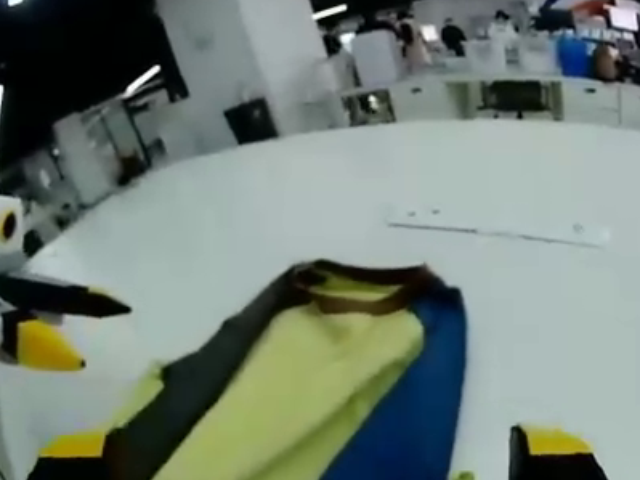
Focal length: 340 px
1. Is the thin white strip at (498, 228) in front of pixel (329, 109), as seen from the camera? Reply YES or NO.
YES
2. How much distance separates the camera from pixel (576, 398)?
17.3 centimeters
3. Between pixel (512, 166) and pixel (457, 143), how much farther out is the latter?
17.1 centimeters
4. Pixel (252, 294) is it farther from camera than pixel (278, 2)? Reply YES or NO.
NO
